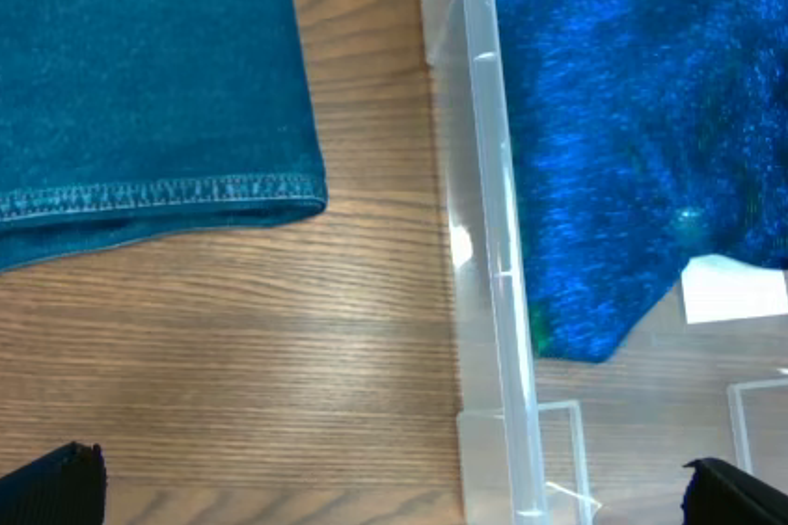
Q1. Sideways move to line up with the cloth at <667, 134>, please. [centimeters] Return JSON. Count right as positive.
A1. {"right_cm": 15.5}

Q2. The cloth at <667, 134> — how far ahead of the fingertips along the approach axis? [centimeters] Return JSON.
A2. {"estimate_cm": 26.6}

